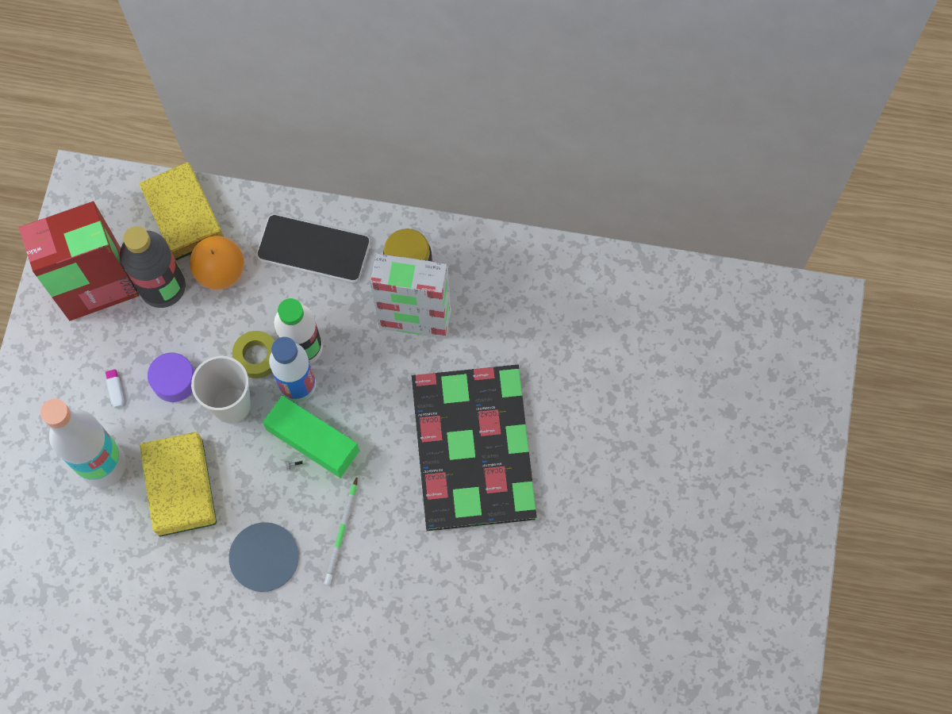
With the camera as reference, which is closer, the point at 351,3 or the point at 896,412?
the point at 351,3

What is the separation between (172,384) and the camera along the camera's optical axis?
199.3cm

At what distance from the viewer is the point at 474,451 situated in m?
1.979

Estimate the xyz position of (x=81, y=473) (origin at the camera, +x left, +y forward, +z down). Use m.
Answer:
(0.477, 1.917, 0.140)

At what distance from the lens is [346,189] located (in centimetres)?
280.2

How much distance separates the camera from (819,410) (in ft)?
6.572

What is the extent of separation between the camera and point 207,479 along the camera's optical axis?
196.2 cm

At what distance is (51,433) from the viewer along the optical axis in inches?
72.10

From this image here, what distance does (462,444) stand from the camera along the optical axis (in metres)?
1.981

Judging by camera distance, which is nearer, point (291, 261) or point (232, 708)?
point (232, 708)

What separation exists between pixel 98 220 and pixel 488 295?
50.0 centimetres

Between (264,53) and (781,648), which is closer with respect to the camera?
(781,648)

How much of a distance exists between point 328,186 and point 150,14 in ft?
1.844

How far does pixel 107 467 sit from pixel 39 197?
1.153 meters

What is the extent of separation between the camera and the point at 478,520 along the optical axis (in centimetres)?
195.0

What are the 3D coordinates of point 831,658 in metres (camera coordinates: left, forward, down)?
(-0.593, 2.651, 0.504)

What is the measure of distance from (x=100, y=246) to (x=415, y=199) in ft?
3.176
